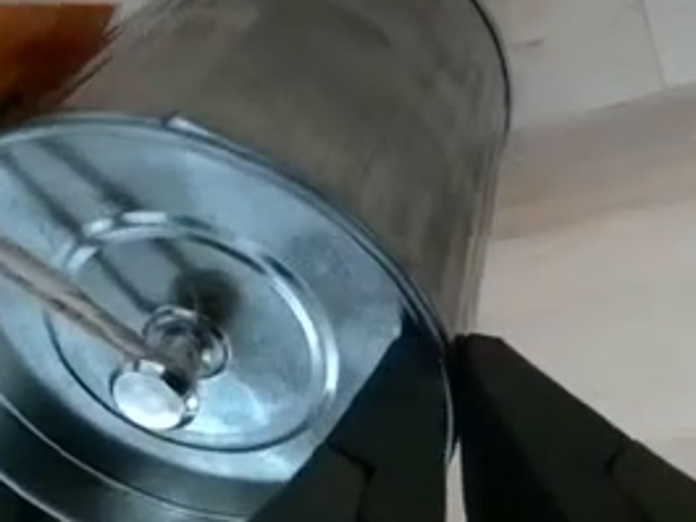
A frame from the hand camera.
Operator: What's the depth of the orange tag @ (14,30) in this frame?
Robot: Around 105 mm.
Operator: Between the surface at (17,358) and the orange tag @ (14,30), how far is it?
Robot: roughly 47 mm
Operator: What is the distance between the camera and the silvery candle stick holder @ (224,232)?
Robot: Estimated at 105 mm.
